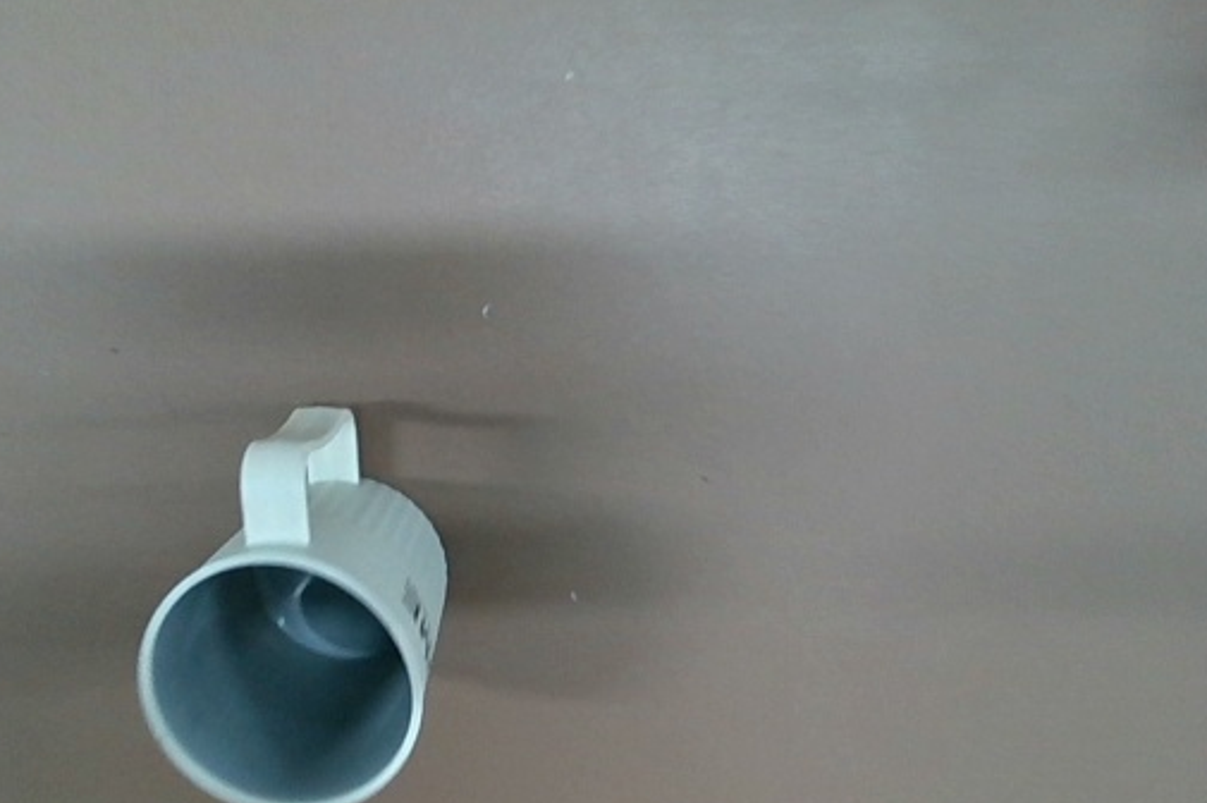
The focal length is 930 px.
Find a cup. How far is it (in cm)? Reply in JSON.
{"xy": [304, 665], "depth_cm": 34.9}
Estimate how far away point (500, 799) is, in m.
0.38
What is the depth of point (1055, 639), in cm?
34.1
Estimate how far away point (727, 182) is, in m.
0.30
